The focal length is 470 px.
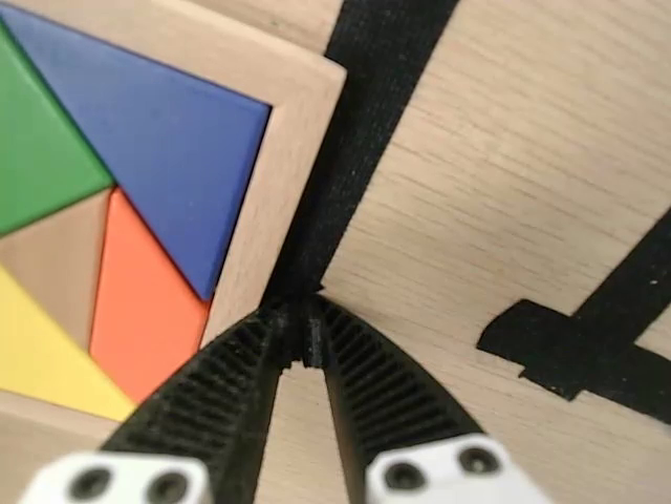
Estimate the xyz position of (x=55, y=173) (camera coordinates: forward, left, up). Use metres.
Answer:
(0.094, 0.054, 0.014)

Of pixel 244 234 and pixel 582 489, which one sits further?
pixel 582 489

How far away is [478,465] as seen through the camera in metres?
0.07

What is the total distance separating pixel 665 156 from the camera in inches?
3.78

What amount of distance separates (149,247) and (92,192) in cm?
1.5

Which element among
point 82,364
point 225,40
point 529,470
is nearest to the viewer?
point 225,40

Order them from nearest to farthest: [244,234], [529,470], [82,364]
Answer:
[244,234], [82,364], [529,470]

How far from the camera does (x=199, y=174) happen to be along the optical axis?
0.10m

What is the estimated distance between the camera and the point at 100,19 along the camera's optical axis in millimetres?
81

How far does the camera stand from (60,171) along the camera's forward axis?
0.307 ft

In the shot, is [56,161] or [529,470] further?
[529,470]

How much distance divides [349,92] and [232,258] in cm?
4.4

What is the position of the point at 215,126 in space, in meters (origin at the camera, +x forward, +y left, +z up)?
(0.090, 0.022, 0.022)

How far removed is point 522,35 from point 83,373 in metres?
0.13

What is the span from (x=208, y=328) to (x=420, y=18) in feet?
0.28

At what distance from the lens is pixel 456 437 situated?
3.13 inches

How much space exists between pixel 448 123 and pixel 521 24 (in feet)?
0.07

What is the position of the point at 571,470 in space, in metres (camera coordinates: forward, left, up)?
(0.147, -0.075, -0.070)

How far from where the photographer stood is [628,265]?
0.11 meters

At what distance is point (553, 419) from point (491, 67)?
0.10 metres

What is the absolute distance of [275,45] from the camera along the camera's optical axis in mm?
83

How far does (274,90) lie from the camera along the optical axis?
87 millimetres
